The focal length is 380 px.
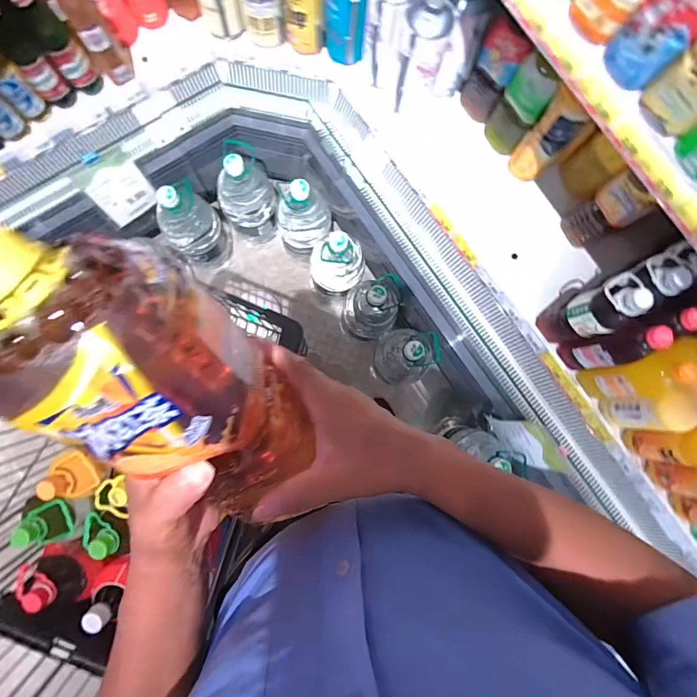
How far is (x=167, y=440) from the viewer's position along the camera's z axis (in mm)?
204

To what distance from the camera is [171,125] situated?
99.4 centimetres

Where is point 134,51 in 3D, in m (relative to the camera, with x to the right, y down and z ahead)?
(-0.528, -0.733, 0.933)

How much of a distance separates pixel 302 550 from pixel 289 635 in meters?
0.07

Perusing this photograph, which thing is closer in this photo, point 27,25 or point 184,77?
point 27,25

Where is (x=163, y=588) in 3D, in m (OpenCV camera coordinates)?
(-0.138, 0.179, 0.283)

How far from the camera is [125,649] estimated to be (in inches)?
11.09

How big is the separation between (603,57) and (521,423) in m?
0.74

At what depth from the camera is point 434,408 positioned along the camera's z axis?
1.30m

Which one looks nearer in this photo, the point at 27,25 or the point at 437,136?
the point at 27,25

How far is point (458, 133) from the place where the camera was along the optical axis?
1.01m

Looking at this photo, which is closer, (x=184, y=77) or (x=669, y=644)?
(x=669, y=644)

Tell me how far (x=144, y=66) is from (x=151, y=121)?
0.13m

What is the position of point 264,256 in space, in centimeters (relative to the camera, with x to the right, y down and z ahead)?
(-29.1, -32.1, 131.4)

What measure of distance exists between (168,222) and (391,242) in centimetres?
62.0

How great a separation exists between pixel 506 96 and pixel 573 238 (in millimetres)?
385

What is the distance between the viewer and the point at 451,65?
3.007 feet

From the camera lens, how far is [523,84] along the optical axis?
814mm

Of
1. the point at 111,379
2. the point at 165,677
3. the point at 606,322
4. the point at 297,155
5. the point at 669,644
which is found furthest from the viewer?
the point at 297,155

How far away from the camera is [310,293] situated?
4.265 ft

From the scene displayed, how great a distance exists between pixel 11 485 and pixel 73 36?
916 millimetres

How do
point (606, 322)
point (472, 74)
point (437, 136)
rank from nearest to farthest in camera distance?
1. point (606, 322)
2. point (472, 74)
3. point (437, 136)

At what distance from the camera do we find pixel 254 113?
1.07 m
